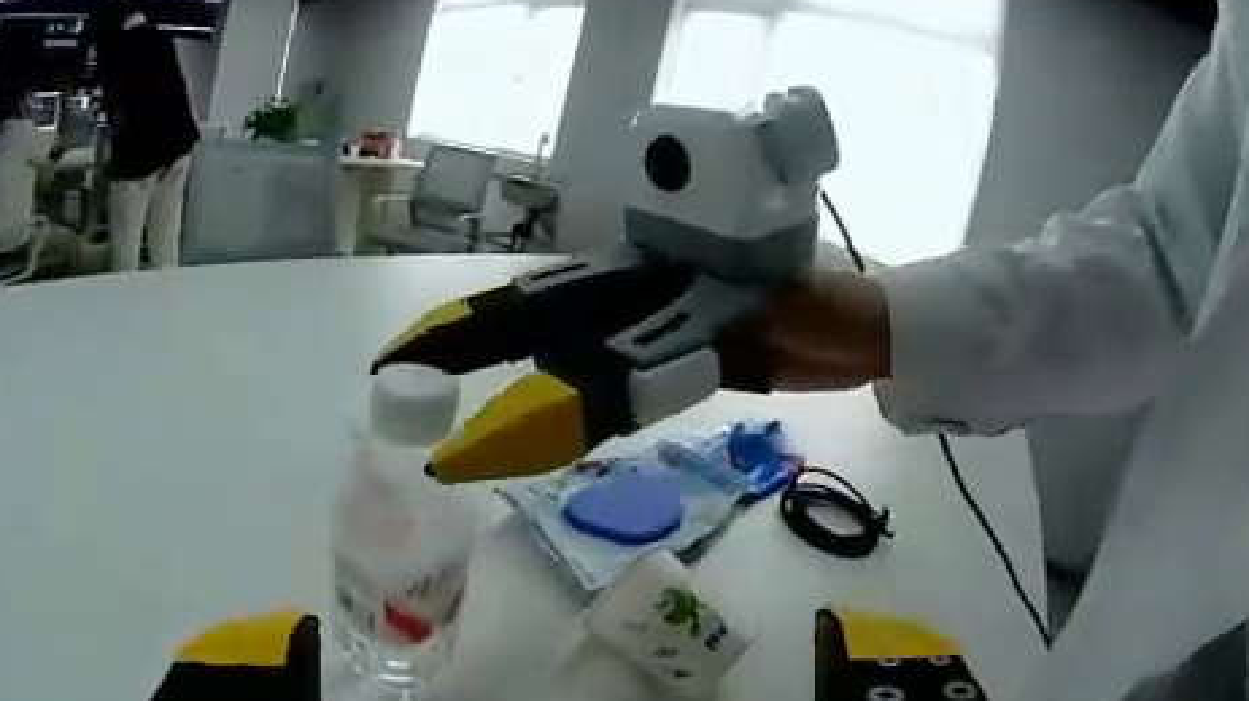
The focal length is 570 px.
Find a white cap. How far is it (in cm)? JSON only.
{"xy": [416, 400], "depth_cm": 19.1}
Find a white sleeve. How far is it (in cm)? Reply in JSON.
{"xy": [1039, 359], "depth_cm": 19.9}
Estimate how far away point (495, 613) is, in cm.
32.5
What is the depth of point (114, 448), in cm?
34.9
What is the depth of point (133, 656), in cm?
20.8
